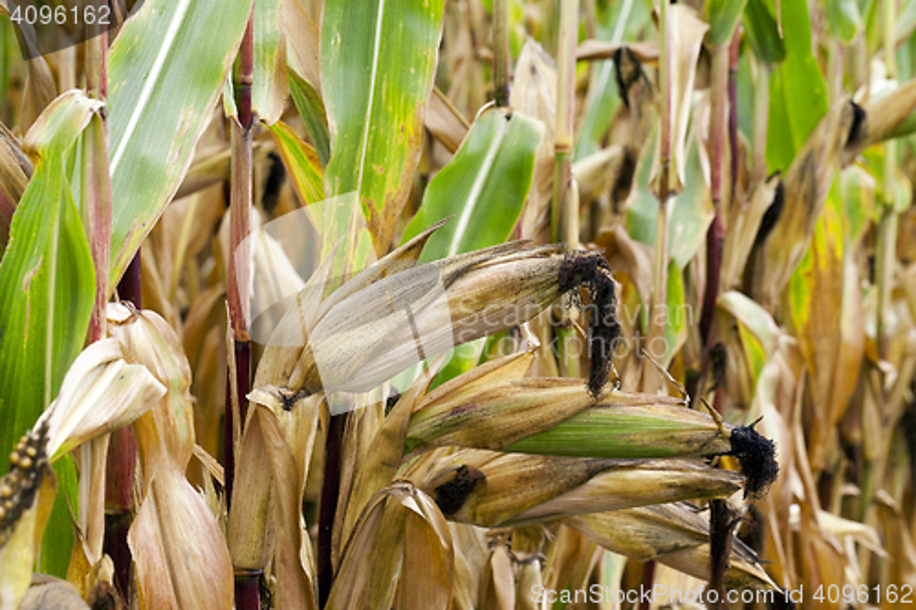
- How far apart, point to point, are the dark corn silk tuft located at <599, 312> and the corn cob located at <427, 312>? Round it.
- About 5 in
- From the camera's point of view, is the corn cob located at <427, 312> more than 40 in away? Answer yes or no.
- No
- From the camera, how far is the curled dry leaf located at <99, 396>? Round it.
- About 22 in
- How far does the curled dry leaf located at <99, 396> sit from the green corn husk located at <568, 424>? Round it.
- About 12 in
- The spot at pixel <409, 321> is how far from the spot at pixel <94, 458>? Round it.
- About 9 in
